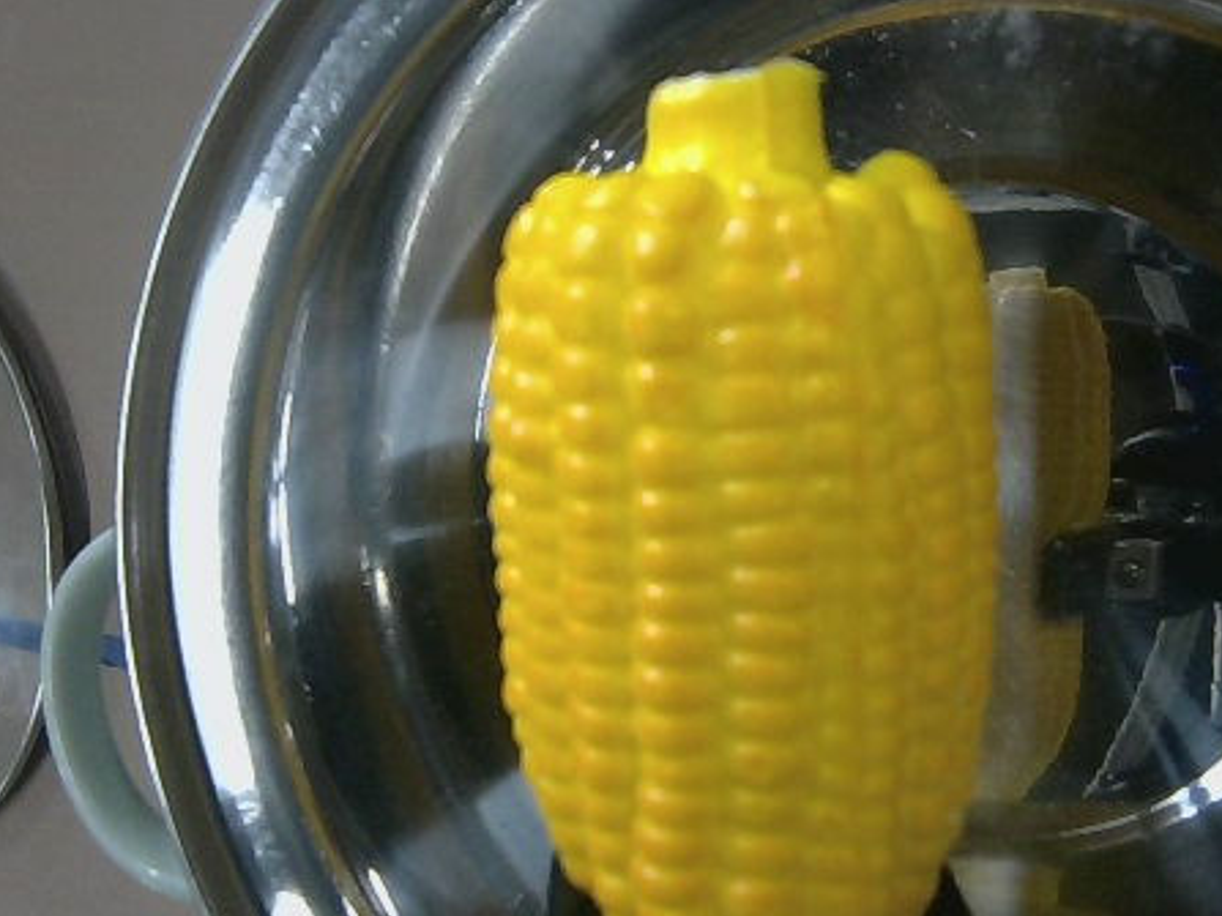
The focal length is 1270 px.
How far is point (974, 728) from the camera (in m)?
0.128
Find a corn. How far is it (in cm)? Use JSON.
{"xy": [742, 433], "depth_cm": 11.0}
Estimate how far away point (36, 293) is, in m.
0.385
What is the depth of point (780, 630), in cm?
11.3
